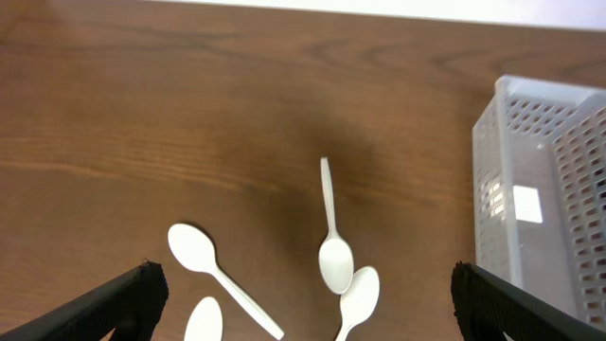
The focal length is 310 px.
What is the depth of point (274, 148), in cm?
41.3
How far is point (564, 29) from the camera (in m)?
0.527
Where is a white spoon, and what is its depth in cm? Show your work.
Pixel: (361, 296)
Edge pixels: (341, 296), (371, 314)
Apparent size = √((371 - 341)² + (314 - 296)²) = 35 px
Actual size ≈ 3.6 cm
Depth = focal length × actual size / apparent size = 310 × 3.6 / 35 = 31.9 cm
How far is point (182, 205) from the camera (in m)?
0.375
